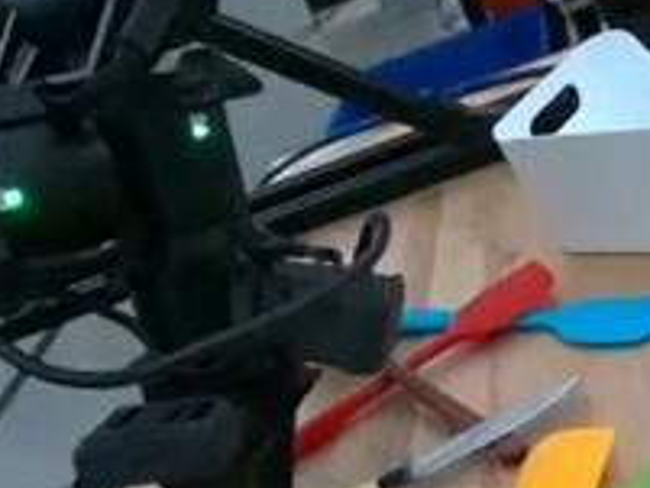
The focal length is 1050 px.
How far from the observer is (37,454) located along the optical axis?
2850 millimetres

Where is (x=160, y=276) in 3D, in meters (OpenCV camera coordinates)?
(-0.062, 0.014, 0.436)

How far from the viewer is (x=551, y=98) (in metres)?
0.635

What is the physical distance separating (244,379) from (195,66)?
12.7cm

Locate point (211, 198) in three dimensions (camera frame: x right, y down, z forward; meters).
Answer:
(-0.043, -0.017, 0.446)

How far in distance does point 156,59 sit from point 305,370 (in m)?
0.138

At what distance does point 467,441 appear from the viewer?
0.498 meters

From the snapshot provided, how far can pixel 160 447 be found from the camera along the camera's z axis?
427 millimetres

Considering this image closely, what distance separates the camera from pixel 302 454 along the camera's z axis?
56.9 centimetres

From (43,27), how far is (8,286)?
9.8cm

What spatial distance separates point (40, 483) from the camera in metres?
2.699

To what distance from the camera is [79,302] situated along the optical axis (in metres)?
0.428

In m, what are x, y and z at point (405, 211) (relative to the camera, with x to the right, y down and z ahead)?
(0.061, -0.023, 0.785)

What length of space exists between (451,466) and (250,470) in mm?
109

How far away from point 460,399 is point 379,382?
0.058 m

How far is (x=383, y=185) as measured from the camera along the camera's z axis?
0.812m

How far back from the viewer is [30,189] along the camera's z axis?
1.363 feet

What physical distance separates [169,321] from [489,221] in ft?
1.047
